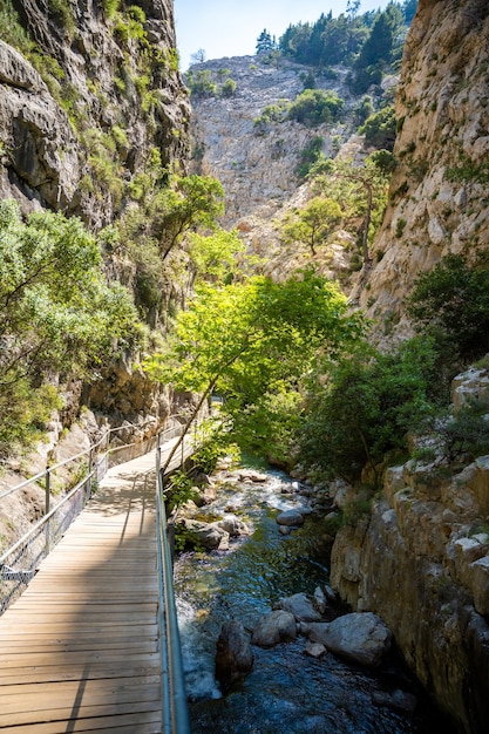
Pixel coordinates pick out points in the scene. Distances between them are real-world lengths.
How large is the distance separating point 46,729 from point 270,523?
12.2m

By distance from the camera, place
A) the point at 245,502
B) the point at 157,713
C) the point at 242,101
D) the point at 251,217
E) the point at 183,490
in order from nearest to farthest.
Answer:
the point at 157,713
the point at 183,490
the point at 245,502
the point at 251,217
the point at 242,101

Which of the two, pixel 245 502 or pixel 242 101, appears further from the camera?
pixel 242 101

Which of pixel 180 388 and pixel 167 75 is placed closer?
pixel 180 388

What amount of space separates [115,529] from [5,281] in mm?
5107

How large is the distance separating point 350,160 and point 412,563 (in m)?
34.8

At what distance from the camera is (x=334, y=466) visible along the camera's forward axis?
474 inches

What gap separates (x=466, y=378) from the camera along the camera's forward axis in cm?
942

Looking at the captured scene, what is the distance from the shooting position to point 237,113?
70250 mm

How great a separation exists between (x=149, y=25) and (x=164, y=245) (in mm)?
13258

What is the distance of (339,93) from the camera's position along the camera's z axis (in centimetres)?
7156

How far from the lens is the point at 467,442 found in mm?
7012

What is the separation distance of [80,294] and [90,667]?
6562 mm

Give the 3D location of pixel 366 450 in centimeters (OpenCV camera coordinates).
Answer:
(359, 247, 1120)

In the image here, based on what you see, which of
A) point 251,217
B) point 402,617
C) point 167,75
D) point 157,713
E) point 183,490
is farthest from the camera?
point 251,217

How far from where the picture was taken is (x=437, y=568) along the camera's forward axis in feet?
22.0

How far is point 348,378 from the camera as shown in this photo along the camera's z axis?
11.3m

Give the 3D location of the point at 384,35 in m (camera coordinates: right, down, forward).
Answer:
(24.73, -58.72, 67.44)

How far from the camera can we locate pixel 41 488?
8711mm

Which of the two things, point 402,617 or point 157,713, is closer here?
point 157,713

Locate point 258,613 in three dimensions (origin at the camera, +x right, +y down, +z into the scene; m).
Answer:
(0.34, 6.04, 9.30)

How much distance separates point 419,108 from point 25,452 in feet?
93.7

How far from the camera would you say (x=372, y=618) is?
798 cm
